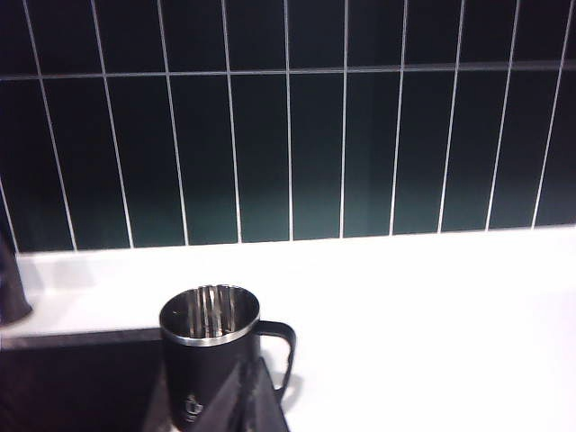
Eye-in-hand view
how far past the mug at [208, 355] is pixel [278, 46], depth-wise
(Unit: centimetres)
around 20.9 cm
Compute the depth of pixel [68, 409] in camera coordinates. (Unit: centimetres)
around 41.3 cm
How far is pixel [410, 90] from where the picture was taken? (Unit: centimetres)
around 56.0 cm
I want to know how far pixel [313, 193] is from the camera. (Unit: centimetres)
around 59.7 cm
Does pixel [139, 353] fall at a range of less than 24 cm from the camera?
no
